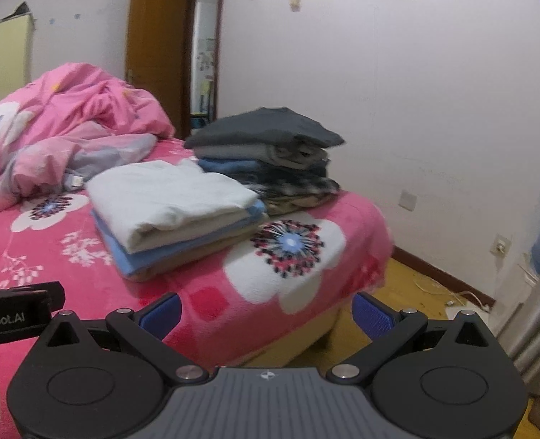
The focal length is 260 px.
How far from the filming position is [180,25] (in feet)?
6.881

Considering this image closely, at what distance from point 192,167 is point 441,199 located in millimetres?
1043

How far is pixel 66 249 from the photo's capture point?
1.228 feet

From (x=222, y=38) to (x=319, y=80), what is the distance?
1057mm

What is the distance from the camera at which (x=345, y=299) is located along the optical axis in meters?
0.524

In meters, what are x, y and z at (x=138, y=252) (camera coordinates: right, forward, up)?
(-0.156, 0.289, -0.038)

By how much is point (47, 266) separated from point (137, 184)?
21.6 centimetres

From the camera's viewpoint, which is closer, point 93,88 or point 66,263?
point 66,263

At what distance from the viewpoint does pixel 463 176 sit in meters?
0.903

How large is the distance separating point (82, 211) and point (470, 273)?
145.4 cm

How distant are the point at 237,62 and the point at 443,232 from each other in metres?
1.727

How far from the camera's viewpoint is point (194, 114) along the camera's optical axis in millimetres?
3037

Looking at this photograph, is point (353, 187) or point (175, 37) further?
point (175, 37)

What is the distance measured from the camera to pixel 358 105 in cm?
118.4

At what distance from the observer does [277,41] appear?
4.603 ft

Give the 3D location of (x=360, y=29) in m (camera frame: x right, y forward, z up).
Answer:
(0.439, 1.013, 0.936)

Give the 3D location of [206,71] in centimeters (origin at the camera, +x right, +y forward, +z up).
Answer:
(-86.0, 320.8, 204.6)

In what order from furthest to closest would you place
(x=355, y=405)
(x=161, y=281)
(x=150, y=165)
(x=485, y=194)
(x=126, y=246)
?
(x=485, y=194) > (x=150, y=165) > (x=161, y=281) > (x=126, y=246) > (x=355, y=405)

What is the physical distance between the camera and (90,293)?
0.289 metres

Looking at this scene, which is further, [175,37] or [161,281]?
[175,37]

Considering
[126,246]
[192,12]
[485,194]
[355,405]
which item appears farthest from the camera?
[192,12]

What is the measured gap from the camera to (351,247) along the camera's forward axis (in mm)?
498

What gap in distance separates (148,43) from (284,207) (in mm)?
2376
